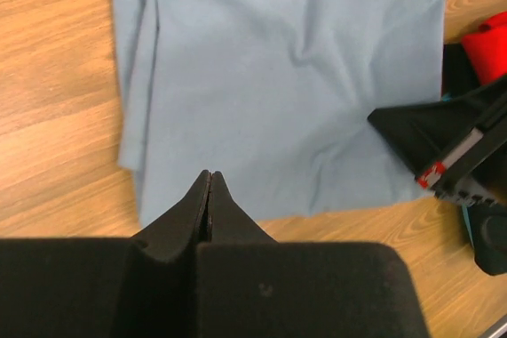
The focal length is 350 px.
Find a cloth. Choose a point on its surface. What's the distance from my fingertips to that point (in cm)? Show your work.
Where the fingertips would meet: pixel (210, 178), depth ≈ 14.9 cm
Cloth: pixel (259, 54), depth ≈ 28.9 cm
Ahead = object depth - fingertip depth = 28.9 - 14.9 = 14.0 cm
Right of the fingertips ≈ 3.5 cm
Down from the fingertips ≈ -8.5 cm
Total distance = √(ahead² + right² + down²) = √(14.0² + 3.5² + (-8.5)²) = 16.7 cm
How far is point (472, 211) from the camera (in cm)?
37.8
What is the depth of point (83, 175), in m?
0.267
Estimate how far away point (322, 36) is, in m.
0.301
